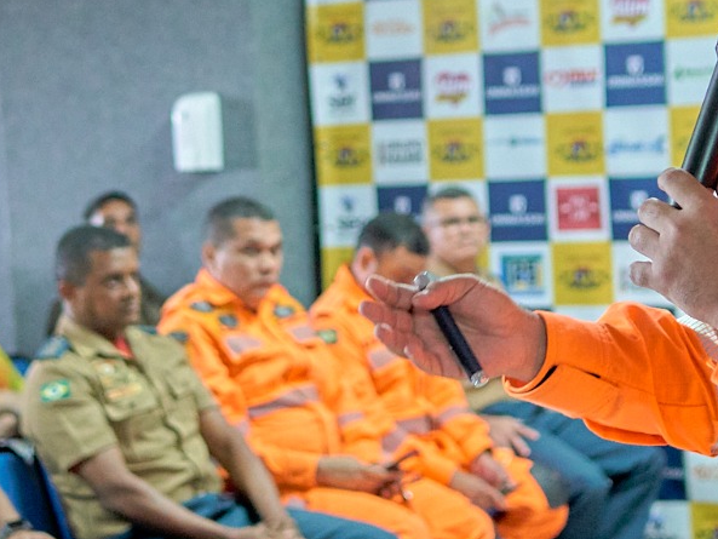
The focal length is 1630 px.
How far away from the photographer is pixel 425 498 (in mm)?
4154

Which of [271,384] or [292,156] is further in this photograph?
[292,156]

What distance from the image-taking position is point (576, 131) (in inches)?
198

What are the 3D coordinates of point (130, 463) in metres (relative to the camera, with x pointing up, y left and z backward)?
(-0.44, 0.52, -3.65)

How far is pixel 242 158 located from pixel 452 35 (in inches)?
30.2

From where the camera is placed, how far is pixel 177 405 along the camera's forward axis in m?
3.79

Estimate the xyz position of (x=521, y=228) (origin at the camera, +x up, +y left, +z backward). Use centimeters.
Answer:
(13, -51, -513)

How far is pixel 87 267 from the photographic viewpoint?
376 cm

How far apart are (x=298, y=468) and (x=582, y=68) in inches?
65.0

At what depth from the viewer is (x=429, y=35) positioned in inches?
204

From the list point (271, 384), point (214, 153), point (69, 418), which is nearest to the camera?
point (69, 418)

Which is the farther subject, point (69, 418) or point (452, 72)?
point (452, 72)

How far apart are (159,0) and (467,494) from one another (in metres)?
2.00

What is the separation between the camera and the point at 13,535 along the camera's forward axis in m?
3.29

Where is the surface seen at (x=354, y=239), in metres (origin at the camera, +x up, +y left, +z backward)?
(0.10, 0.02, -5.35)

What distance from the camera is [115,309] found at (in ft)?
12.4

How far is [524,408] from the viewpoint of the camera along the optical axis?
4.84 m

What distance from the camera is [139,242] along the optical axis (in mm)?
5330

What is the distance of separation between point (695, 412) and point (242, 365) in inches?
113

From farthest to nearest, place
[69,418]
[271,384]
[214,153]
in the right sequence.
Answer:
[214,153] → [271,384] → [69,418]

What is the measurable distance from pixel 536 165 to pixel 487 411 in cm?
81

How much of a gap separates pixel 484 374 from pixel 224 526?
2302 millimetres

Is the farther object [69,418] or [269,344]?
[269,344]
